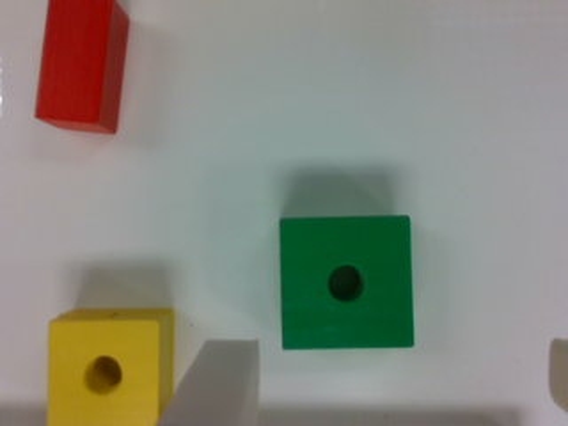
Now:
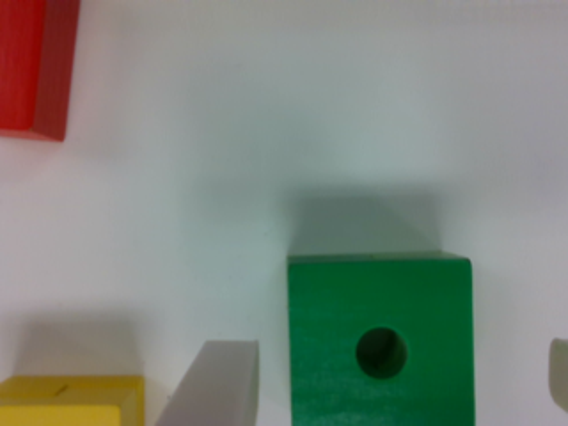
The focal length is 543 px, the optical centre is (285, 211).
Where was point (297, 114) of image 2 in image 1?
[287, 114]
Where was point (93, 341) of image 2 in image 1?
[135, 282]
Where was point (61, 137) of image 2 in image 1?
[114, 130]
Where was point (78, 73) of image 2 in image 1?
[126, 84]
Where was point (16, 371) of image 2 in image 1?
[78, 305]
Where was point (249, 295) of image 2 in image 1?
[251, 248]
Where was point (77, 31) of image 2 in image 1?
[125, 52]
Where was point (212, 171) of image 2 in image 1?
[224, 156]
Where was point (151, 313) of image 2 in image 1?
[179, 261]
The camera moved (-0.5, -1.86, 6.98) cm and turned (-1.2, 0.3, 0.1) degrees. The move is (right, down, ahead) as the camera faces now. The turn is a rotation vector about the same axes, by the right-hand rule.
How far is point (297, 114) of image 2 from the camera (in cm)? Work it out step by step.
Same point in image 1: (287, 114)
Lens distortion: small
Without the rotation = (287, 114) rotated by (1.2, -0.3, -0.1) degrees = (284, 102)
Shift in x = 284 − 297 = -13 px
Pixels from centre = 284 − 285 = -1 px
Depth = (focal length × move right − pixels from centre × move ahead) ÷ shift = (543 × (-0.5) − (-1) × 6.98) ÷ (-13) = (-271.5 − (-6.98)) ÷ (-13) = -264.52 ÷ (-13) = 20.3 cm
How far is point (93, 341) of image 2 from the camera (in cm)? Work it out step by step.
Same point in image 1: (135, 282)
Lens distortion: small
Without the rotation = (135, 282) rotated by (1.2, -0.3, -0.1) degrees = (132, 271)
Shift in y = 271 − 341 = -70 px
Pixels from centre = 271 − 211 = 60 px
Depth = (focal length × move down − pixels from centre × move ahead) ÷ shift = (543 × (-1.86) − 60 × 6.98) ÷ (-70) = (-1009.98 − 418.8) ÷ (-70) = -1428.78 ÷ (-70) = 20.4 cm
